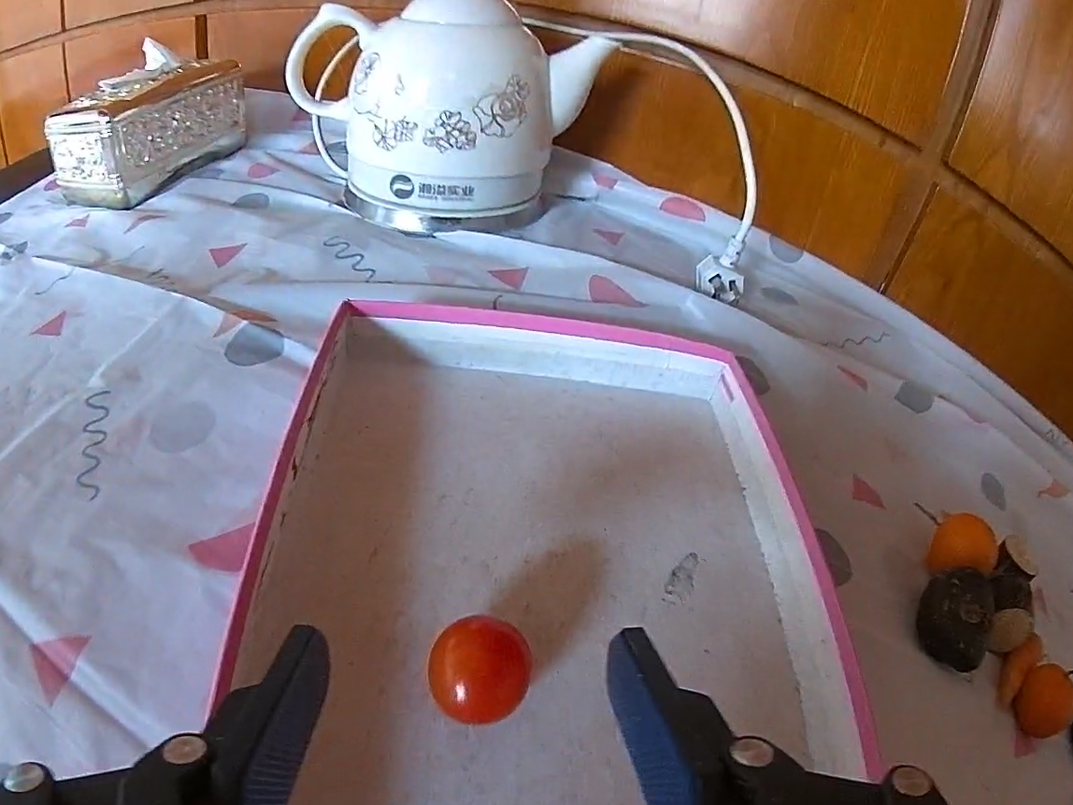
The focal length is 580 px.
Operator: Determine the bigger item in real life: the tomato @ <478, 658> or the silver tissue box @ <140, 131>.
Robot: silver tissue box
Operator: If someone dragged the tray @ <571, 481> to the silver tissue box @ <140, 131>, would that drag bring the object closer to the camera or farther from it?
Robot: farther
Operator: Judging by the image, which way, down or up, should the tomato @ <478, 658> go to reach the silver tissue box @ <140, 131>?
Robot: up
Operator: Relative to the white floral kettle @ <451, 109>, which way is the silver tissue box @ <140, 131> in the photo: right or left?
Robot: left
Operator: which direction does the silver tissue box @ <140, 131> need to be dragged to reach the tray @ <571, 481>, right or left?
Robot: right
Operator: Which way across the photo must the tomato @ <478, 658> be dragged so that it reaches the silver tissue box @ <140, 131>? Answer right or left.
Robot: left
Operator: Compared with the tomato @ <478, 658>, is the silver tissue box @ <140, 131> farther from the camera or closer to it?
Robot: farther
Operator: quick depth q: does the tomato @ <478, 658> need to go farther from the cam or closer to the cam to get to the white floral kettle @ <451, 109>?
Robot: farther
